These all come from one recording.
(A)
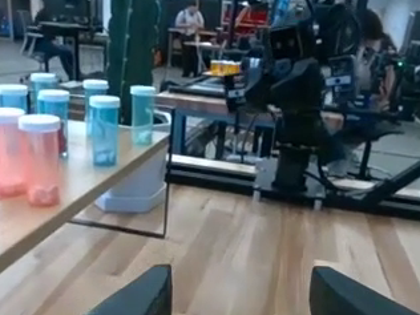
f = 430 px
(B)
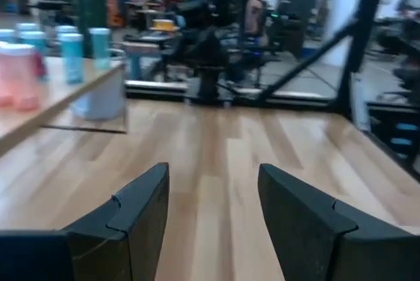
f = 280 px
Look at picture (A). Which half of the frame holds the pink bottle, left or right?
left
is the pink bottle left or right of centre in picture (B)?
left
